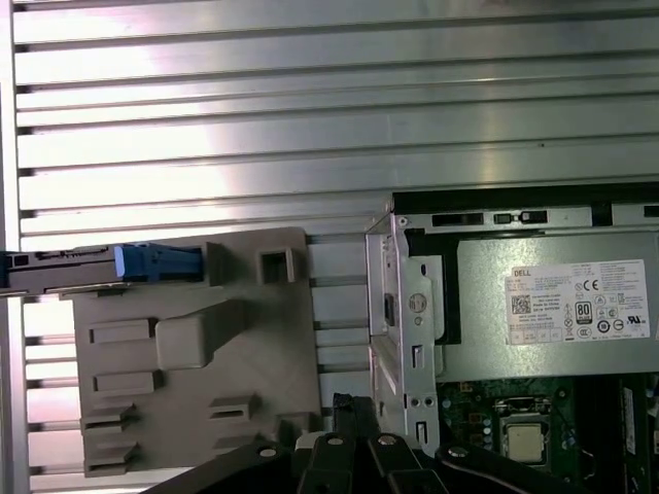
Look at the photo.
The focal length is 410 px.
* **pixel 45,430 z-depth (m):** 0.37
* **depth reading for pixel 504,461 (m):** 0.10
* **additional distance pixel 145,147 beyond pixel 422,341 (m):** 0.18
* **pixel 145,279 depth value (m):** 0.24
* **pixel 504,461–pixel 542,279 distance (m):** 0.14
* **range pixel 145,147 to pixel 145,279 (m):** 0.19
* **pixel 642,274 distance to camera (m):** 0.22
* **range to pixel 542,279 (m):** 0.22
